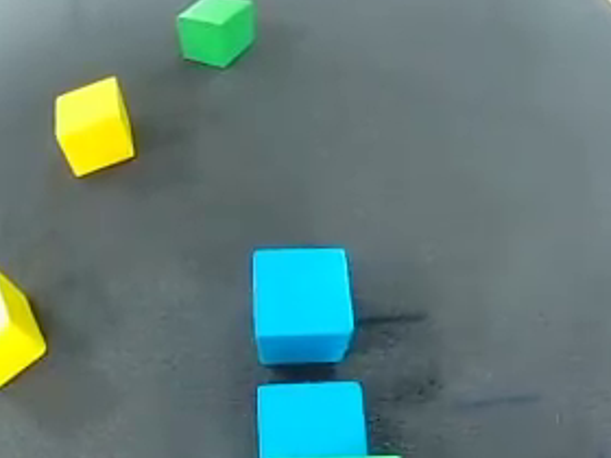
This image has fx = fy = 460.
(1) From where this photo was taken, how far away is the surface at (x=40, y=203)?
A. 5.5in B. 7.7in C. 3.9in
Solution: B
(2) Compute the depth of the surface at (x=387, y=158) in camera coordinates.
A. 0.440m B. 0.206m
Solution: B
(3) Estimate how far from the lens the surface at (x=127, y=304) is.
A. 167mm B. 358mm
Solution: A
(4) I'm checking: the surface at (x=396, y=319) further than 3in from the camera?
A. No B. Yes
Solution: B
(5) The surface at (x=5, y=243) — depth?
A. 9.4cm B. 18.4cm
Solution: B
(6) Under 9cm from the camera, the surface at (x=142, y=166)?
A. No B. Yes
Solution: A
